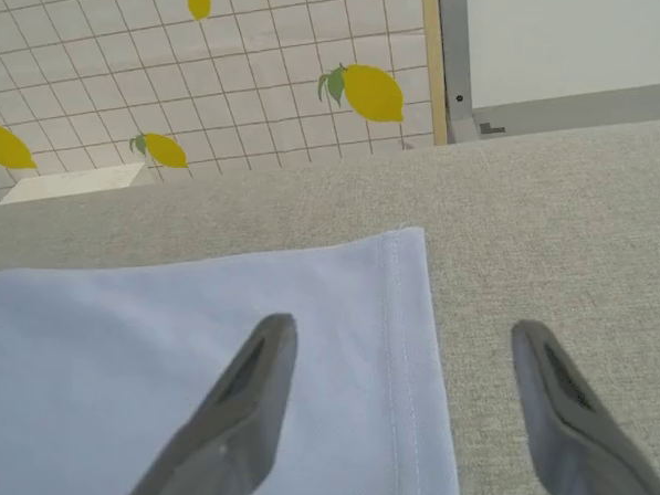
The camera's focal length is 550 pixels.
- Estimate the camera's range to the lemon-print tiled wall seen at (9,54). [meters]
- 0.821 meters
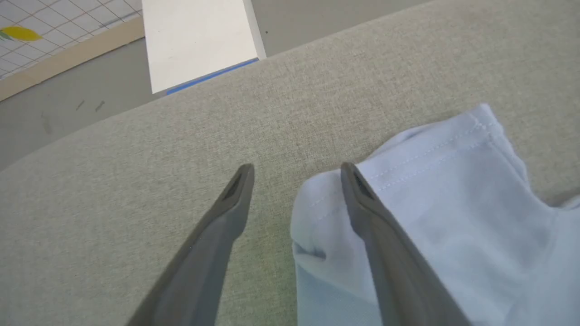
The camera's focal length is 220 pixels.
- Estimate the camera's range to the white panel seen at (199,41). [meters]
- 0.430 meters
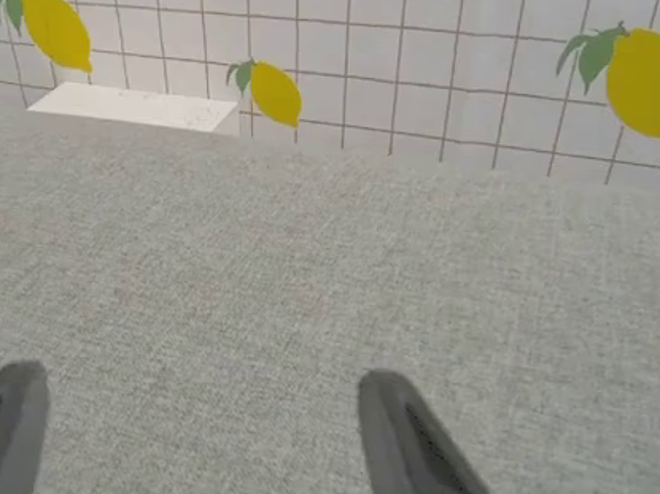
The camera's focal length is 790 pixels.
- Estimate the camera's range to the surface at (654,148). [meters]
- 0.747 meters
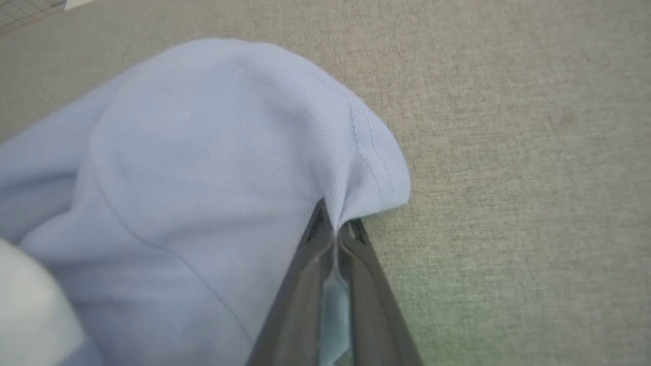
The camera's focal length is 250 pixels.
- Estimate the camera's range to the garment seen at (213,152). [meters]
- 0.121 meters
